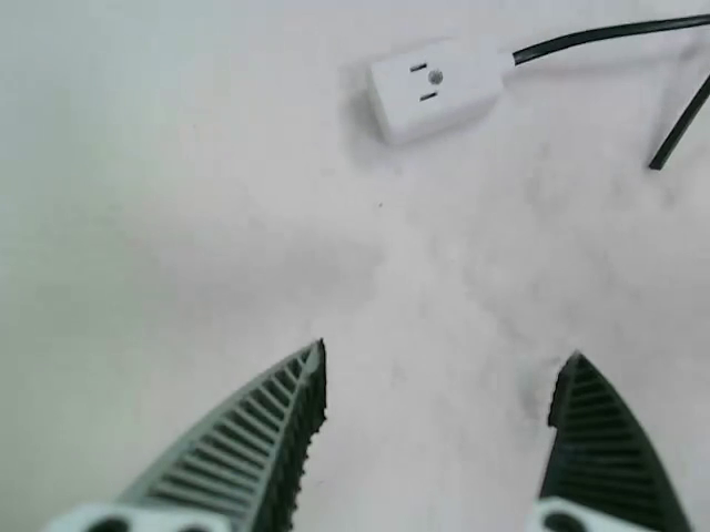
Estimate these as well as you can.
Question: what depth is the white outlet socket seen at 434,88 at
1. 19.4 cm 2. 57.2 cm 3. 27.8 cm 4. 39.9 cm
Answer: 1

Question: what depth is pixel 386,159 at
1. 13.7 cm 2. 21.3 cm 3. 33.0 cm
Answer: 2

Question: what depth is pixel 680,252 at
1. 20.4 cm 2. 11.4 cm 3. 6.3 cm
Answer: 1

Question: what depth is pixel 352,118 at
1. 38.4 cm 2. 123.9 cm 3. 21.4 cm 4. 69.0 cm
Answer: 3

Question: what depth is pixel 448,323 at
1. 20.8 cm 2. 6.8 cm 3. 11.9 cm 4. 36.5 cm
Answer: 1

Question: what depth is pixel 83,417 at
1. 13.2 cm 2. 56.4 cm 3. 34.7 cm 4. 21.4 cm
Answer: 4

